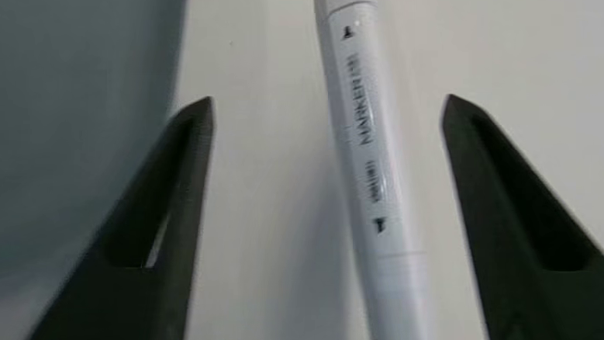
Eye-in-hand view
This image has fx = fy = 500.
Judging by eye, the spot at pixel column 510, row 5 is 20.9 cm from the camera.
In camera coordinates, the spot at pixel column 222, row 301 has a depth of 12.9 cm.
In this image, the depth of the spot at pixel column 227, row 7 is roughly 14.6 cm.
Judging by eye, the spot at pixel column 528, row 89 is 19.9 cm from the camera.
